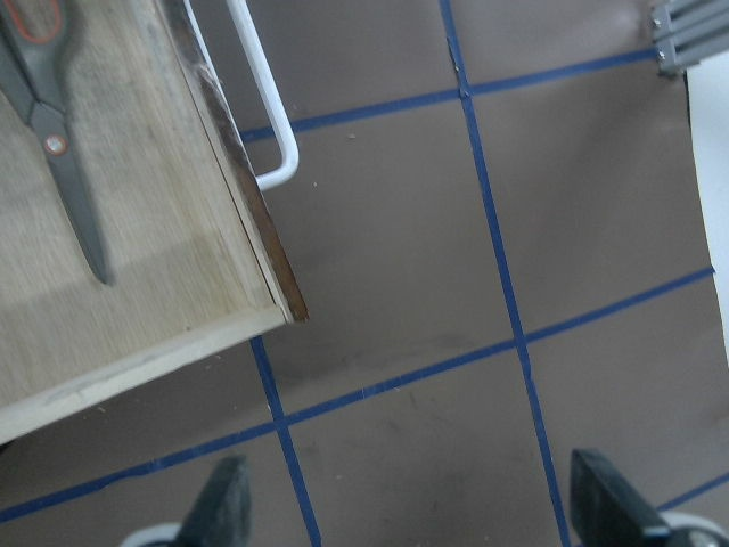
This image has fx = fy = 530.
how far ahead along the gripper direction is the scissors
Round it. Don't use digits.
thirteen centimetres
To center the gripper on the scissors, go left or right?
left
